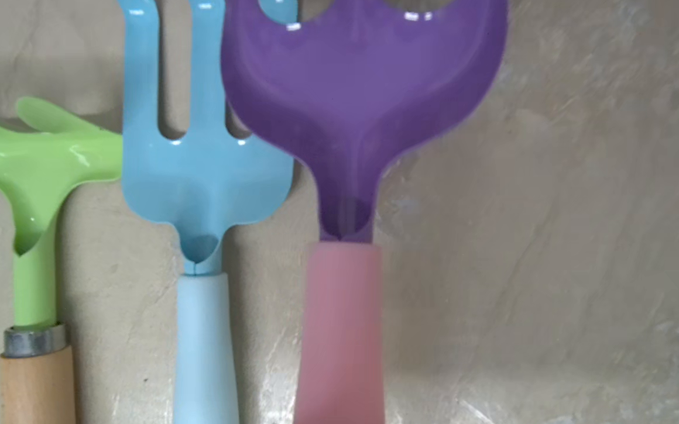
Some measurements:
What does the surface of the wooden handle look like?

It is light tan wood with a plain, smooth look.

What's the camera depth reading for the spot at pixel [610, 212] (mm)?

139 mm

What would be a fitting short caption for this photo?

Three colourful garden hand tools

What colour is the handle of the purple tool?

Dusty pink

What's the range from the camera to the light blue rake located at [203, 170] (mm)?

150 mm

